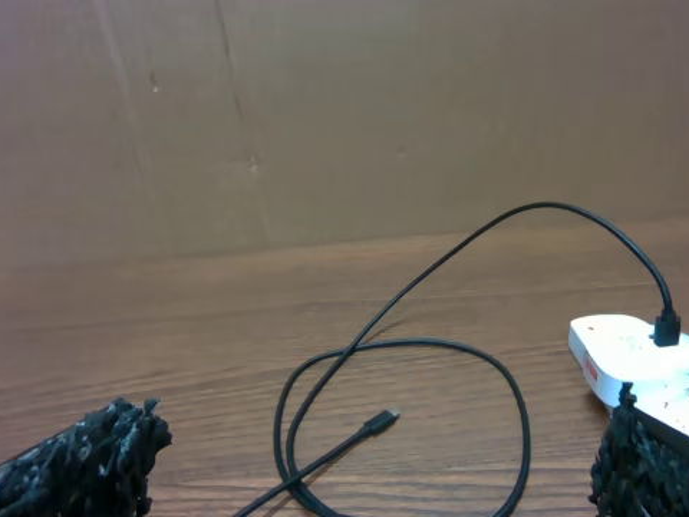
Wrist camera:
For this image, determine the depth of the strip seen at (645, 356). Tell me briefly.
28.4cm.
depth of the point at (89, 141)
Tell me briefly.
61.8cm or so.
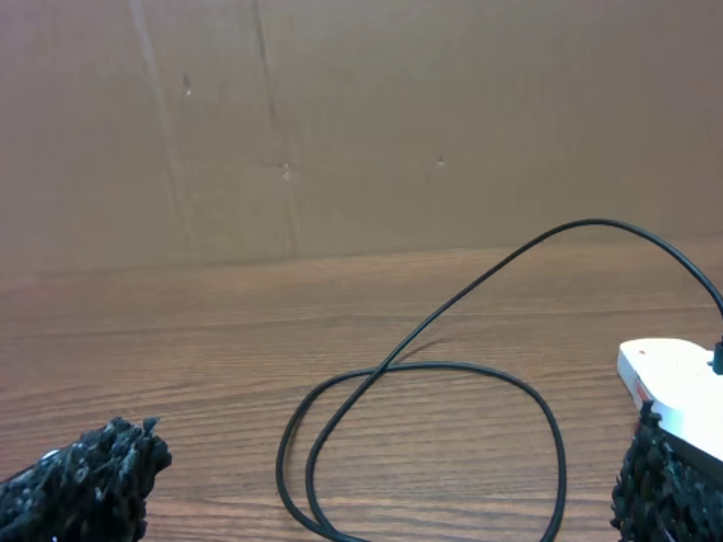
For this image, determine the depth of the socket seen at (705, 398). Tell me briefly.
27.2cm.
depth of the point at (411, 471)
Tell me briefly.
31.8cm or so.
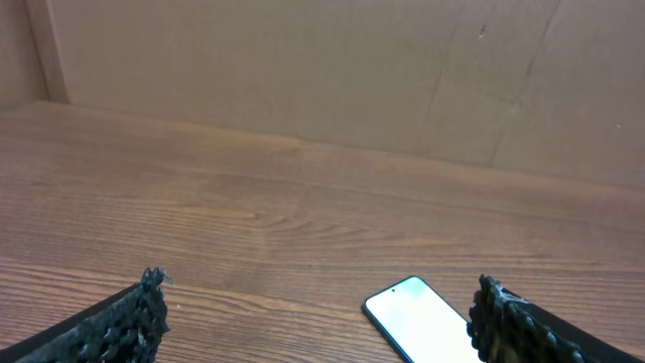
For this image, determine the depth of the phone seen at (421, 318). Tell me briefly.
29.2cm.
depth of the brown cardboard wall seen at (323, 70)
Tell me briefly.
55.8cm or so.
